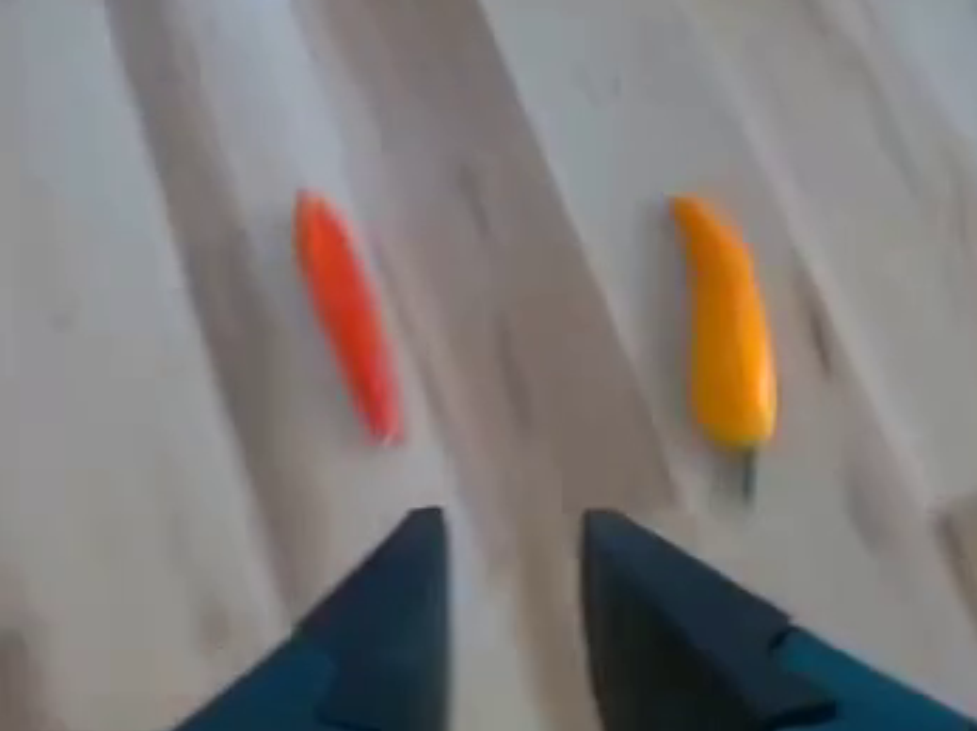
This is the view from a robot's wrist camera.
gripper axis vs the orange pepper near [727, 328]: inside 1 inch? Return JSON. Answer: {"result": false}
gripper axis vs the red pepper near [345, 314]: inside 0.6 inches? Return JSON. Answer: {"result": false}
